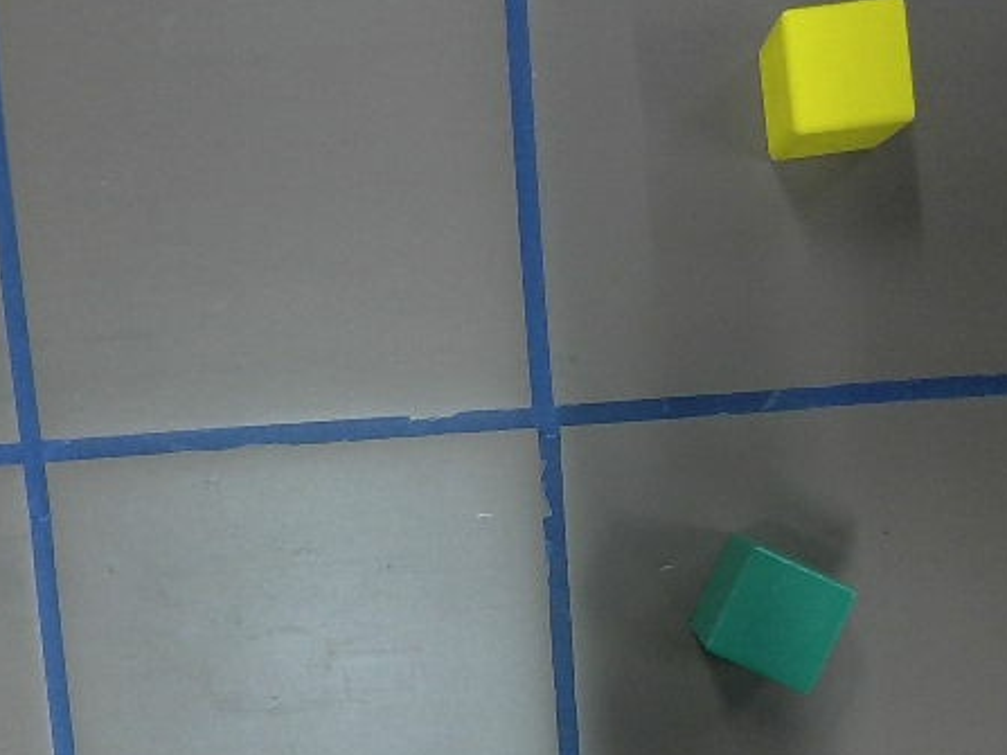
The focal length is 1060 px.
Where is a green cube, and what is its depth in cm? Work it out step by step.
Pixel: (773, 614)
Edges: (707, 585), (833, 645)
Size in the image = √((833 − 707)² + (645 − 585)²) = 140 px
Real size ≈ 6.0 cm
Distance = focal length × real size ÷ size in the image = 1060 × 6.0 ÷ 140 = 45.4 cm
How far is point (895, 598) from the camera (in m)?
0.49
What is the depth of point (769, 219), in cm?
46.2
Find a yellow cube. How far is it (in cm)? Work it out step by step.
Pixel: (839, 91)
Edges: (762, 88), (910, 68)
Size in the image = √((910 − 762)² + (88 − 68)²) = 149 px
Real size ≈ 5.9 cm
Distance = focal length × real size ÷ size in the image = 1060 × 5.9 ÷ 149 = 42.0 cm
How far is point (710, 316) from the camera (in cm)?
46.9
